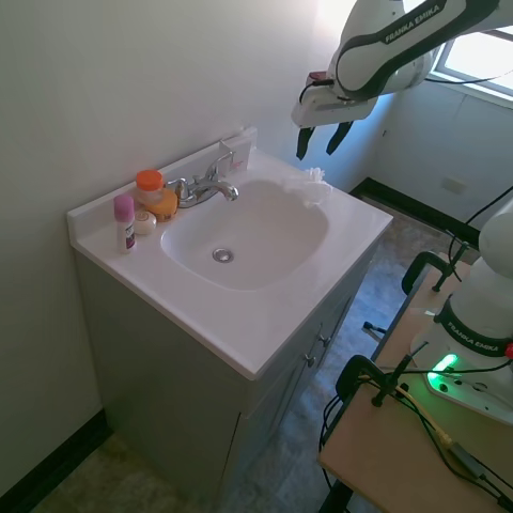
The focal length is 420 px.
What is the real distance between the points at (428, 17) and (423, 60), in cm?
13.3
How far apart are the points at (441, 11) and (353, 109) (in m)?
0.327
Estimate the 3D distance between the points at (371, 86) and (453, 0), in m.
0.152
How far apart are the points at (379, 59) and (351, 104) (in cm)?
23.7
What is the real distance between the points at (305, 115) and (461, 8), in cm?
33.1
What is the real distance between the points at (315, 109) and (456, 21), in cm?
31.4
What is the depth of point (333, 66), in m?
0.810
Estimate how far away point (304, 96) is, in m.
0.822
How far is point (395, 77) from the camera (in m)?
0.681
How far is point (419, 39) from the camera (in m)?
0.605
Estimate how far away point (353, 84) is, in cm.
69.2
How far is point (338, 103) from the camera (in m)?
0.864
